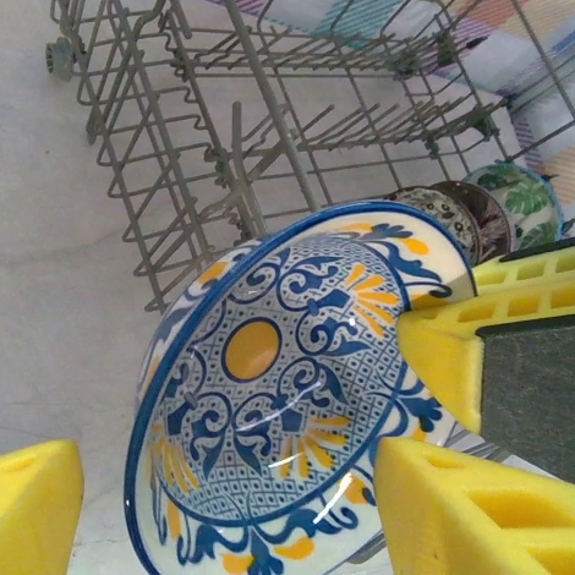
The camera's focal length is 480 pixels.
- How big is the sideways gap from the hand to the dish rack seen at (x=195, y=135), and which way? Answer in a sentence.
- I'd say 29 millimetres left.
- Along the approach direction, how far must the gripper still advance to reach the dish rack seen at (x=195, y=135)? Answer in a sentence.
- The dish rack seen at (x=195, y=135) is 429 millimetres ahead.
